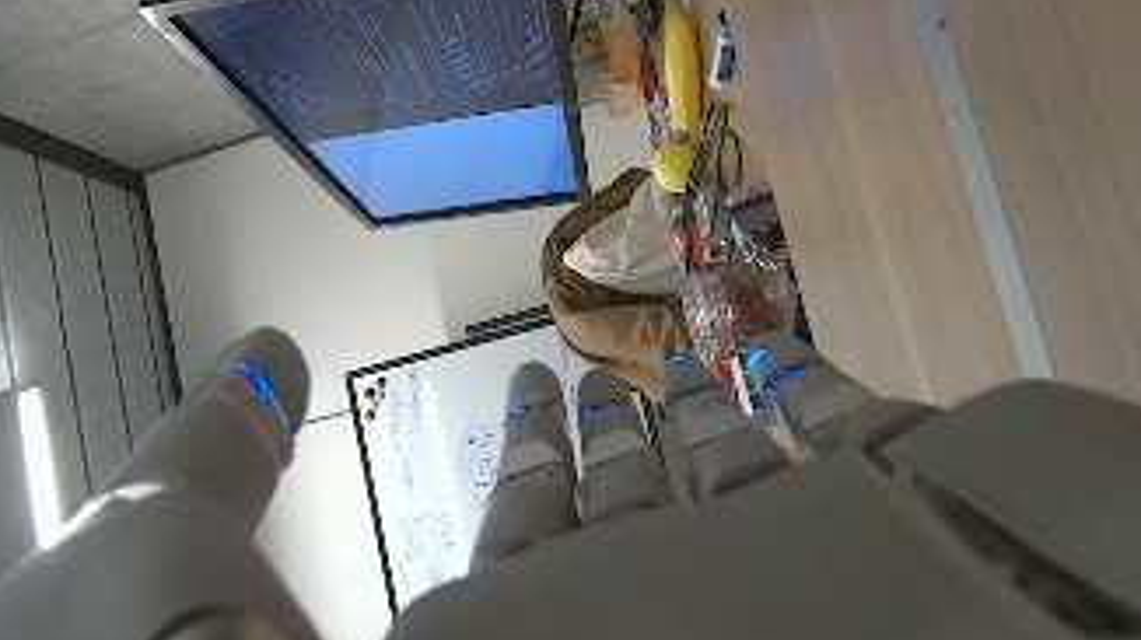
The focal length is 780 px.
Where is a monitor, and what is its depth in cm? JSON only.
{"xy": [386, 40], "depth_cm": 76.5}
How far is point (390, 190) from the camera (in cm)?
113.9
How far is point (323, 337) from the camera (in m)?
2.367
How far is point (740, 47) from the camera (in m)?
0.505
